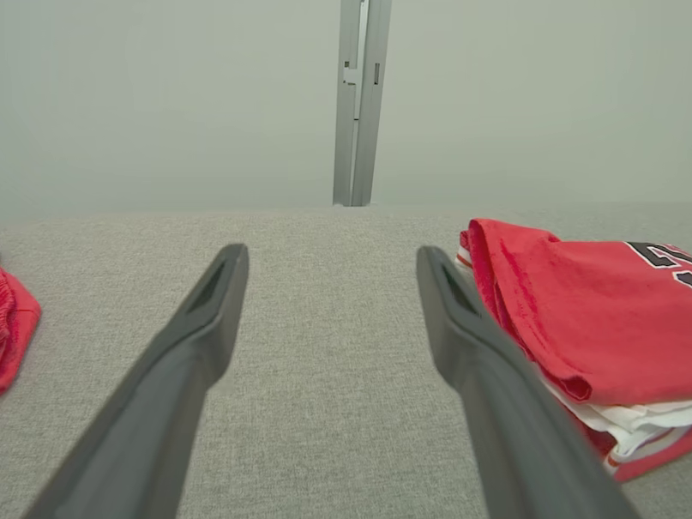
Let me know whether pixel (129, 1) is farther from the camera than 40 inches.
no

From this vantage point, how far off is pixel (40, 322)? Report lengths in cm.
29 centimeters

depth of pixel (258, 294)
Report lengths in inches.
13 inches

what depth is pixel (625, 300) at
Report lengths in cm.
30 centimeters

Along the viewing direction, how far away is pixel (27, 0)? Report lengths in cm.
56 centimeters

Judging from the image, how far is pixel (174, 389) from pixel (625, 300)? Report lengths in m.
0.32 meters

